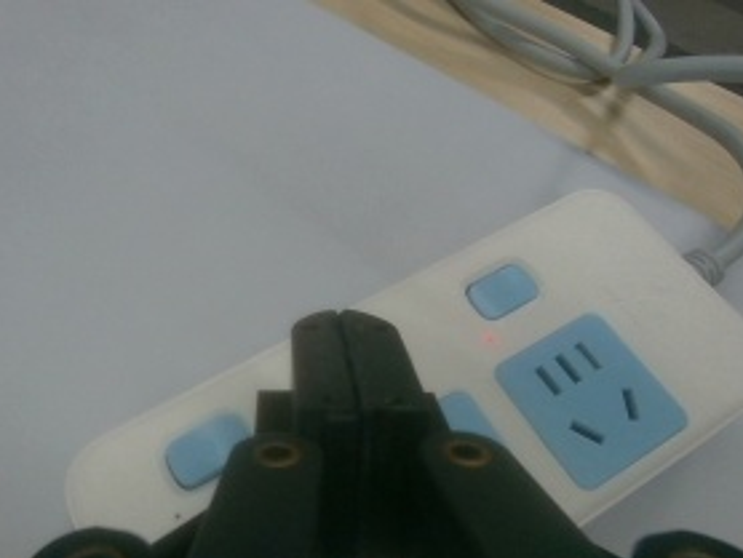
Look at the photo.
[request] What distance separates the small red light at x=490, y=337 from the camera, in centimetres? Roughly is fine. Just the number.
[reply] 14
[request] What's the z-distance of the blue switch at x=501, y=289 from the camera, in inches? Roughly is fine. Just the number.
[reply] 6
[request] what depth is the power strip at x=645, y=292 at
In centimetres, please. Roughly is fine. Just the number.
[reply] 15
